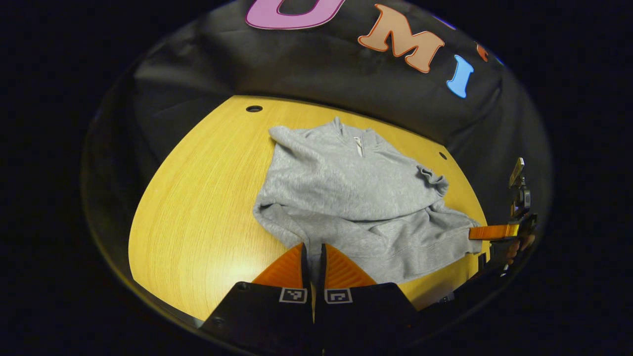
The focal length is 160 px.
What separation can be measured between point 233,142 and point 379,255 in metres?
0.370

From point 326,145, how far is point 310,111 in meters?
0.211

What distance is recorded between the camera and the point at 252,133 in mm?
342

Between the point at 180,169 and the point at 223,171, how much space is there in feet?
0.334

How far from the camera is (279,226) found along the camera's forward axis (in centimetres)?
19.9

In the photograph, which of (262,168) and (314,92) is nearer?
(262,168)

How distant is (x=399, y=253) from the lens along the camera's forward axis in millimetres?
197

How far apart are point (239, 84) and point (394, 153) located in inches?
22.05

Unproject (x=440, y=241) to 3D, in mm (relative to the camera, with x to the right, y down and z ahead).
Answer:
(244, 137, 219)

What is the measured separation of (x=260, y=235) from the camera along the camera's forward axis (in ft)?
0.677

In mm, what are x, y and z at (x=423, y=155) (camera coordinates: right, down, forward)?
(402, -108, 495)

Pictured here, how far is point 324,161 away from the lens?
238 millimetres

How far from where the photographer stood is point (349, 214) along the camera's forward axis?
229 millimetres

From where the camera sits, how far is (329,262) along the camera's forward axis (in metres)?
0.107

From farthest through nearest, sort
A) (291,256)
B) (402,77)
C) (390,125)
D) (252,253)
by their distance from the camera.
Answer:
1. (390,125)
2. (402,77)
3. (252,253)
4. (291,256)

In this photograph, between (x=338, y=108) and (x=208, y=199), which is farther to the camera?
(x=338, y=108)

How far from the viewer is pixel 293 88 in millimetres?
444

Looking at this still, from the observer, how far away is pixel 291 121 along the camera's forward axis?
1.348ft

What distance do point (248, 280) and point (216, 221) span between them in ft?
0.358

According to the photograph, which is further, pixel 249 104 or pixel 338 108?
pixel 338 108

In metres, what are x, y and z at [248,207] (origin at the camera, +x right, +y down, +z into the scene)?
(-0.108, 0.050, 0.229)

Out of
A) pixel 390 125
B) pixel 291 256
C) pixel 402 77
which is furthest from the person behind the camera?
pixel 390 125

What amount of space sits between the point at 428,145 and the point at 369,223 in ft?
1.956
